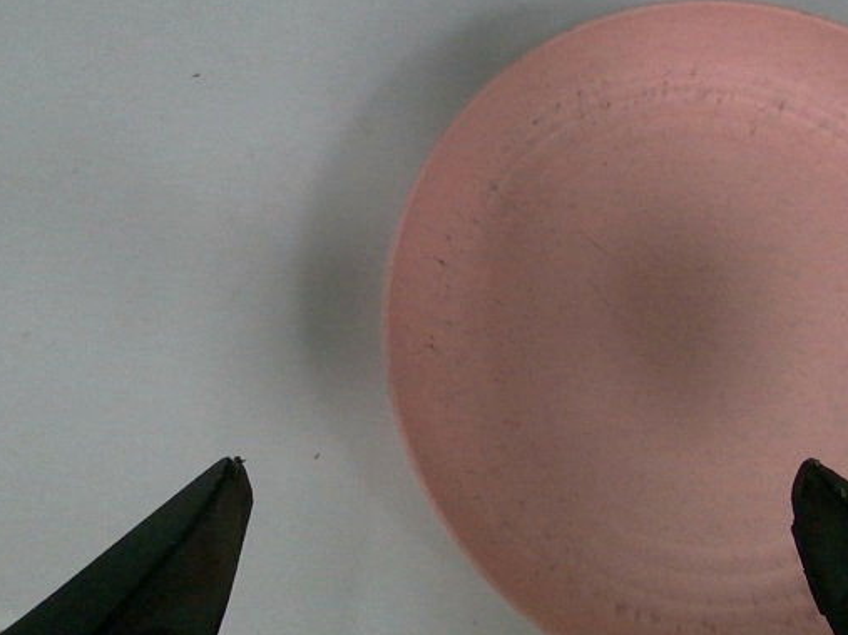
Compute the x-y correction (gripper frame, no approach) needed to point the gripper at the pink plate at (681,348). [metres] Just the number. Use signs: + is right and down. (0.073, 0.054)
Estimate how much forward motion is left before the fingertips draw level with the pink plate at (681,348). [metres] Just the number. 0.119
